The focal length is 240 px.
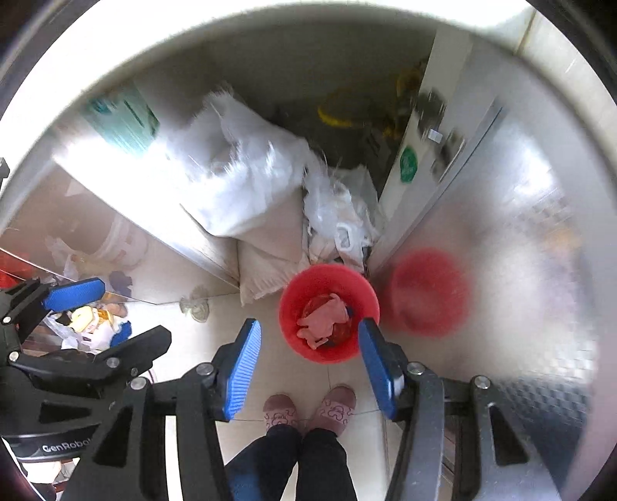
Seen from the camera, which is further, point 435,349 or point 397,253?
point 397,253

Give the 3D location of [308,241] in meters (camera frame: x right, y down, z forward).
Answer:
(-0.004, -0.054, 0.600)

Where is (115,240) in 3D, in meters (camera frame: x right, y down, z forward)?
(-0.288, -0.033, 0.259)

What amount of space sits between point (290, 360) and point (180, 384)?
0.68 metres

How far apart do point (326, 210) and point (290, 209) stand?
7.2cm

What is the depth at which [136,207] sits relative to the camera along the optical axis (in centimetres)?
22.3

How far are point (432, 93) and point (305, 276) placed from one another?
43.1 cm

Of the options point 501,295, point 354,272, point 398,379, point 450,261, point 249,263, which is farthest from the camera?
point 249,263

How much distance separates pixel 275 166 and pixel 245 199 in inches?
3.79

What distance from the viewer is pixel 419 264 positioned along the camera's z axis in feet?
0.97

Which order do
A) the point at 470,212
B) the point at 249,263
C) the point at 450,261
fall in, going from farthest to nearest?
the point at 249,263
the point at 450,261
the point at 470,212

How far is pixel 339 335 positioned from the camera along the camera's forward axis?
635 millimetres

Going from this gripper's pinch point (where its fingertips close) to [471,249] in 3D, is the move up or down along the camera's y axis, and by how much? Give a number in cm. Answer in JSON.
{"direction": "up", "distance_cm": 4.8}

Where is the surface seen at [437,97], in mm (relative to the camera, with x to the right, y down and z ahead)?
(118, -153, 155)

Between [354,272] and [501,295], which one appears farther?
[354,272]

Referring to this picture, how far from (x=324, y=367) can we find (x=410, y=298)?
1.425 ft

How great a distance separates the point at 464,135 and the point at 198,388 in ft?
0.73

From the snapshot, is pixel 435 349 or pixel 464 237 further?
pixel 435 349

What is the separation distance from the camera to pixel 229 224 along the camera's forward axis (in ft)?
1.15

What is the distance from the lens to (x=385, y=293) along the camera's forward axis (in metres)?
0.47

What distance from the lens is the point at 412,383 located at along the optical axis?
6.9 cm

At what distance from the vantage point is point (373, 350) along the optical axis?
90mm

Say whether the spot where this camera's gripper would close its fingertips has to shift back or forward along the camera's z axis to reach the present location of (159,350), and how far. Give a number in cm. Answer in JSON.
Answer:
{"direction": "back", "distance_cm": 3.3}

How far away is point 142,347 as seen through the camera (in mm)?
87

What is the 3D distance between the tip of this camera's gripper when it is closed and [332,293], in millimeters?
530

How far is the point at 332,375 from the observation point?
2.188 ft

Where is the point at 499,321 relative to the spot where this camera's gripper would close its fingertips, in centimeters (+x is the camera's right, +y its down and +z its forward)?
(15.2, 1.1, 1.1)
